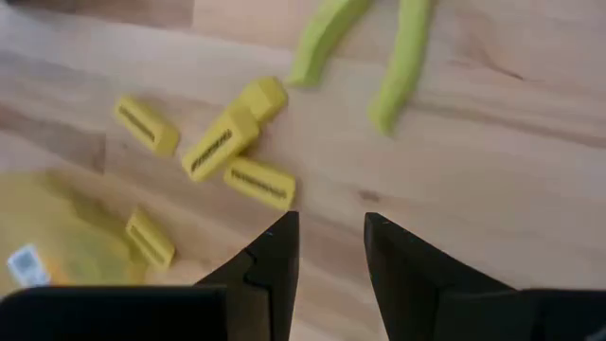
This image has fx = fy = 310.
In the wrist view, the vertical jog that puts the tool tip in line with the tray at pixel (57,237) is 9.6 cm down.
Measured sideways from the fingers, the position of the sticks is 3.7 cm to the left.
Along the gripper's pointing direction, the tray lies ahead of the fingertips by 13.9 cm.
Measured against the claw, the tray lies left.
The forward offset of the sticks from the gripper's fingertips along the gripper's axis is 8.6 cm.
